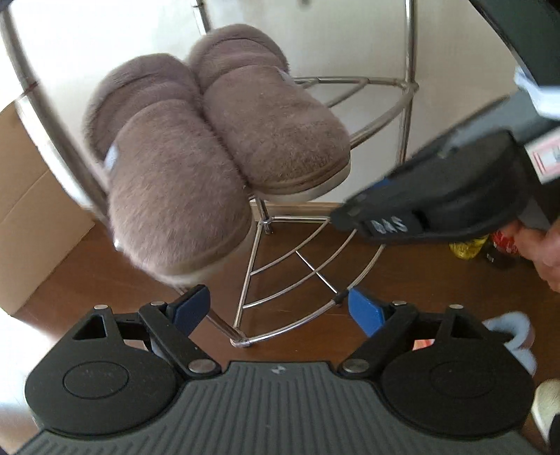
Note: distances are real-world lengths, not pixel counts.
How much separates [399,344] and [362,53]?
439 mm

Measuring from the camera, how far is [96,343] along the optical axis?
0.198ft

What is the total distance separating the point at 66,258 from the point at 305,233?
1035mm

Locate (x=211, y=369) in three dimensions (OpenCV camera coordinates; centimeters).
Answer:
(-1.8, 3.6, 6.0)

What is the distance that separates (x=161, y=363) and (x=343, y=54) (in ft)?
1.52

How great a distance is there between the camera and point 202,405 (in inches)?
1.82

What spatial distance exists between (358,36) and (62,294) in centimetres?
122.7

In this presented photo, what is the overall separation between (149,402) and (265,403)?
0.03m

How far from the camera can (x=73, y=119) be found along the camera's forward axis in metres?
0.55

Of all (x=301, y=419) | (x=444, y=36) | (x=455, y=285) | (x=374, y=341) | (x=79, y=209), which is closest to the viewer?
(x=301, y=419)

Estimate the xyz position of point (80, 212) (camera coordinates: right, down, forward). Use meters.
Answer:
(-0.898, -0.077, 0.923)

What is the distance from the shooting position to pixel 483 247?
56.4 cm

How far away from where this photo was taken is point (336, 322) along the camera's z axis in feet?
1.86

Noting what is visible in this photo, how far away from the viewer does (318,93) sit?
0.44 m

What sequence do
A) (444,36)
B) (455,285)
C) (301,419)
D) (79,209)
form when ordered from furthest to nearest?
1. (79,209)
2. (455,285)
3. (444,36)
4. (301,419)

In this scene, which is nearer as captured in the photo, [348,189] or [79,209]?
[348,189]

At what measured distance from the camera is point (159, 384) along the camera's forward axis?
0.05 m

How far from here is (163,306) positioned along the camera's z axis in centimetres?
9.9

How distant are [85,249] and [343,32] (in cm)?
114.4

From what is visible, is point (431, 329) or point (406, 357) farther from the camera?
point (431, 329)

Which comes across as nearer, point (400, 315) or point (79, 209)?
point (400, 315)

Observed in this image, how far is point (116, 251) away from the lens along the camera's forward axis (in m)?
0.83

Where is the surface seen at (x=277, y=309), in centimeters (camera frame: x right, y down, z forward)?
(-1.1, 19.1, 61.2)
